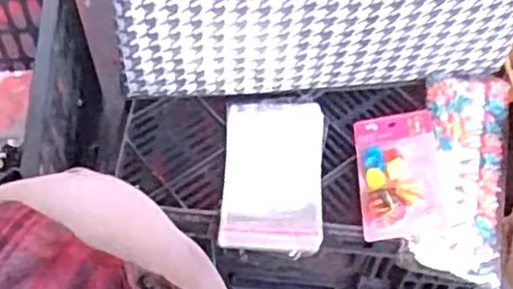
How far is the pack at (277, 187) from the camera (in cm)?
68.9
